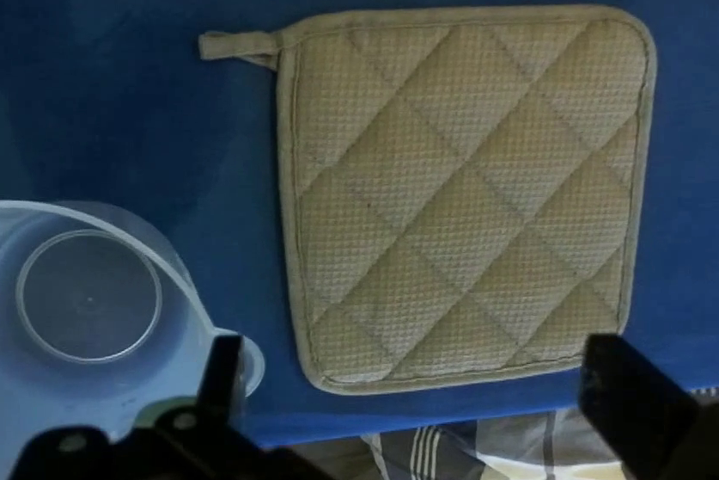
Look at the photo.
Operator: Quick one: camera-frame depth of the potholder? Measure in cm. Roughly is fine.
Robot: 34
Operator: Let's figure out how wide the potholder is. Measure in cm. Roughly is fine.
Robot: 21
